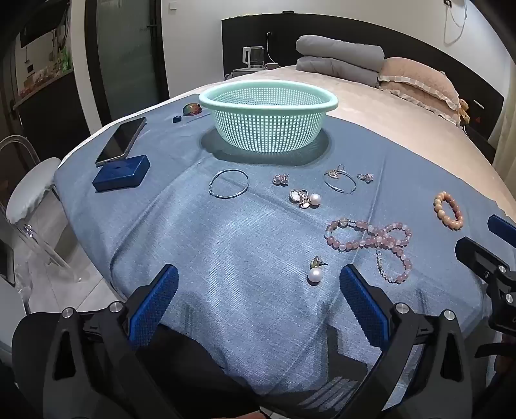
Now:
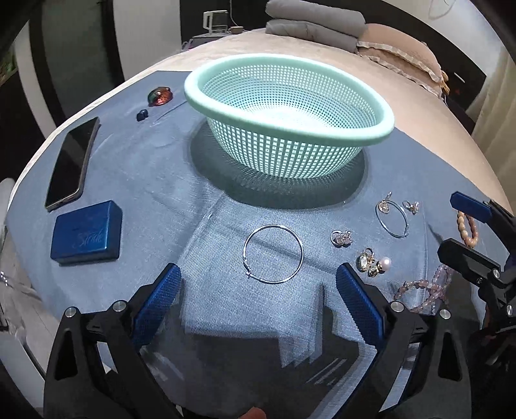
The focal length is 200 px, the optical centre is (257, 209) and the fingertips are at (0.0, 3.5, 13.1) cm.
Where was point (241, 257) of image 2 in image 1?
[208, 183]
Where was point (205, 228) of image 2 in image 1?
[193, 168]
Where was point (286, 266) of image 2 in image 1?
[235, 191]
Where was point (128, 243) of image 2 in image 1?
[147, 179]
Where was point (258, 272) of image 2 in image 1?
[216, 192]
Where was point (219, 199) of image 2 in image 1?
[207, 157]
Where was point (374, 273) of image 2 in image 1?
[304, 206]
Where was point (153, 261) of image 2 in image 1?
[158, 187]
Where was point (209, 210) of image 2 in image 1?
[199, 160]
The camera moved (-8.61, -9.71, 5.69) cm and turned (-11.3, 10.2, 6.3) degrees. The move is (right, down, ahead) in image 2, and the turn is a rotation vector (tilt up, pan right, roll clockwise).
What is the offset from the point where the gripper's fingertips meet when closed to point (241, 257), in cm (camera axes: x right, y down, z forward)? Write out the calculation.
Same point in image 1: (208, 183)
Lens distortion: small
Corrected for the turn = (208, 183) rotated by (11.3, -10.2, -6.3) degrees = (159, 146)
Shift in y = 146 − 257 = -111 px
Pixels from centre = 146 − 209 = -63 px
Depth = (focal length × move down − pixels from centre × move ahead) ÷ shift = (200 × (-9.71) − (-63) × 5.69) ÷ (-111) = (-1942 − (-358.47)) ÷ (-111) = -1583.53 ÷ (-111) = 14.3 cm
Right of the camera = (x − centre x) × depth ÷ focal length = (241 − 257) × 14.3 ÷ 200 = -1.1 cm
Down from the camera = (y − centre y) × depth ÷ focal length = (257 − 209) × 14.3 ÷ 200 = 3.4 cm
From the fingertips = (right, down, depth) − fingertips = (-1.1, 3.4, 14.3) − (0.0, 3.5, 13.1) = (-1.1, -0.1, 1.2) cm
If I closed now, would that point be between the fingertips? maybe
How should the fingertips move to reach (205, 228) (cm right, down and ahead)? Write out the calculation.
Same point in image 1: (193, 168)
Lens distortion: small
Corrected for the turn = (193, 168) rotated by (11.3, -10.2, -6.3) degrees = (138, 130)
Shift in y = 130 − 228 = -98 px
Pixels from centre = 130 − 209 = -79 px
Depth = (focal length × move down − pixels from centre × move ahead) ÷ shift = (200 × (-9.71) − (-79) × 5.69) ÷ (-98) = (-1942 − (-449.51)) ÷ (-98) = -1492.49 ÷ (-98) = 15.2 cm
Right of the camera = (x − centre x) × depth ÷ focal length = (205 − 257) × 15.2 ÷ 200 = -4.0 cm
Down from the camera = (y − centre y) × depth ÷ focal length = (228 − 209) × 15.2 ÷ 200 = 1.4 cm
From the fingertips = (right, down, depth) − fingertips = (-4.0, 1.4, 15.2) − (0.0, 3.5, 13.1) = (-4.0, -2.1, 2.1) cm
If I closed now, would that point be between the fingertips? no
